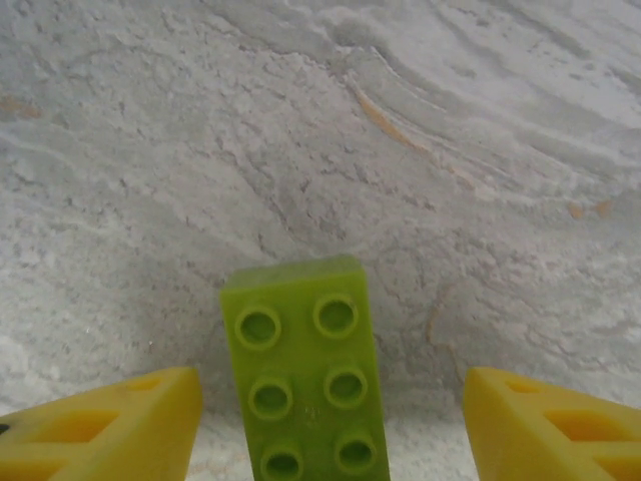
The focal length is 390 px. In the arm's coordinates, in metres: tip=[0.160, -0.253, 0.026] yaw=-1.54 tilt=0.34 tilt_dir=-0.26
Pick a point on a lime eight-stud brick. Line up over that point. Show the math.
Lime eight-stud brick: pixel (296, 318)
Where the gripper would land: (330, 389)
Error right in the image ≈ -0.008 m
Error up in the image ≈ 0.019 m
Image right, in the arm's axes = (cos(yaw), sin(yaw)) = (cos(-1.54), sin(-1.54)) = (0.031, -1.000)
Image up, in the arm's axes = (-sin(yaw), cos(yaw)) = (1.000, 0.031)
Move = error right × image right + error up × image up = -0.008 × (0.031, -1.000) + 0.019 × (1.000, 0.031) = (0.019, 0.009) m
New position = tip + move = (0.160, -0.253) + (0.019, 0.009) = (0.179, -0.244) m
Distance to move = √(0.019² + 0.009²) = 0.021 m
Lined up before moving (within 0.02 m)? 0.021 ≥ 0.02, so no
